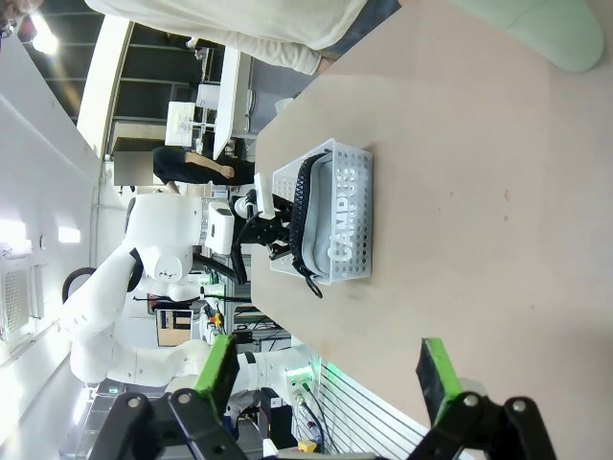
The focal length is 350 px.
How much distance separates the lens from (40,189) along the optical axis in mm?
3375

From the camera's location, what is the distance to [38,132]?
10.408 feet

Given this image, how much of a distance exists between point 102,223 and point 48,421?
10.564 ft

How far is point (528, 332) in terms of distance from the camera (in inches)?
10.72

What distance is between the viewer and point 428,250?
1.404 ft

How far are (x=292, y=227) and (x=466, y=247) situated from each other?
271mm

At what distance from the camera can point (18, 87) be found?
8.433 feet

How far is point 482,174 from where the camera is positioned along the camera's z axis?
1.076ft

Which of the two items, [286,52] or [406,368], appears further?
[286,52]

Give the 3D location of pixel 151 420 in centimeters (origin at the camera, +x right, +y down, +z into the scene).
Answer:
(-4.4, 5.3, 8.7)

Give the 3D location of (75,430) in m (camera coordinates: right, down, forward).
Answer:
(-3.065, 2.586, 3.547)

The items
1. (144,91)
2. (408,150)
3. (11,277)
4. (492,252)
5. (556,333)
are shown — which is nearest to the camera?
(556,333)

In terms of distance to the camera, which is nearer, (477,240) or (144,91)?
(477,240)

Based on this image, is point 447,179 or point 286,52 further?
point 286,52

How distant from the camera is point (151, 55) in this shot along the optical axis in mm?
4538

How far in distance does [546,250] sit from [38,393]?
4.48 meters

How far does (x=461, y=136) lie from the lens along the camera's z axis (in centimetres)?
35.3

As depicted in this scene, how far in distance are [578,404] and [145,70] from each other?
578.2 centimetres

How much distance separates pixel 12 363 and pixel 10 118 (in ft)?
8.20

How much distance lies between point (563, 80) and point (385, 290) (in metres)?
0.41

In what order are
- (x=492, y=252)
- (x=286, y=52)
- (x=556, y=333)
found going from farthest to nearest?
(x=286, y=52) → (x=492, y=252) → (x=556, y=333)

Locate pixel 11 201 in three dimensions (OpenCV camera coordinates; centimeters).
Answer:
(-301.3, -40.5, 273.3)

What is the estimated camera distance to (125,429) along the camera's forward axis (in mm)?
77
